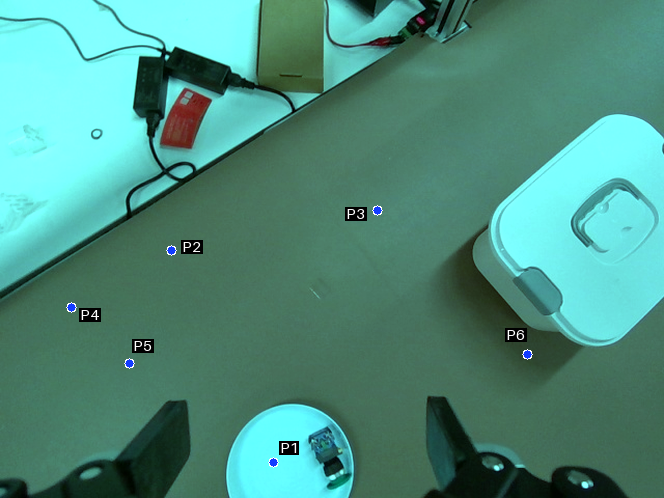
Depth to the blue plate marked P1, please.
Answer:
597 mm.
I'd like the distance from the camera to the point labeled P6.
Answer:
661 mm.
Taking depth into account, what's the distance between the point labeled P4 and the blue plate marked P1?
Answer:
397 mm.
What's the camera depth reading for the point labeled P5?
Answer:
616 mm.
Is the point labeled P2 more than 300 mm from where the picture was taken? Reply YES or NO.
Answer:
YES.
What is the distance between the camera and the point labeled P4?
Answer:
628 mm.
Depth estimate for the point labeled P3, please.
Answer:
700 mm.
